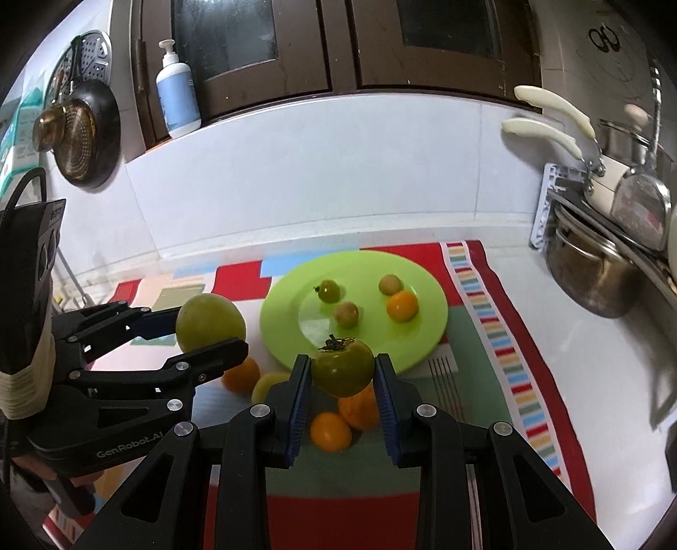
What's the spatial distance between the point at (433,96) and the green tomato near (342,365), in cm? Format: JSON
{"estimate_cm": 37.0}
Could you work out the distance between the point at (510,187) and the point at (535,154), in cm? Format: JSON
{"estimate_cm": 8.3}
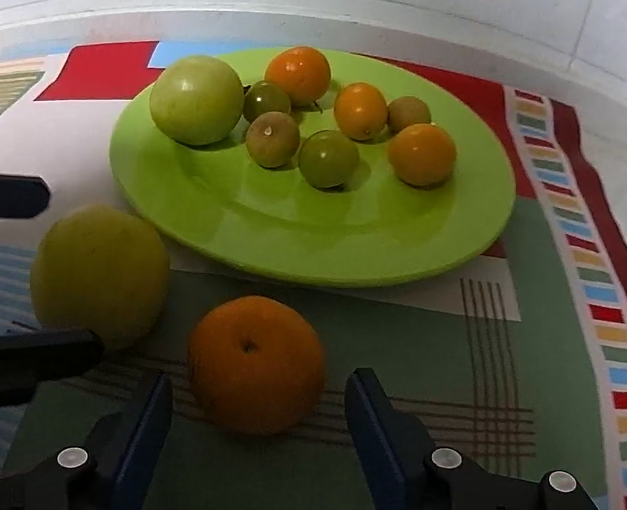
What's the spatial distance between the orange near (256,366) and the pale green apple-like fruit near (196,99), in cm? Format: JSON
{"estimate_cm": 14.0}
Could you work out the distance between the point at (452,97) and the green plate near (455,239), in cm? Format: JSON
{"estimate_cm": 13.9}
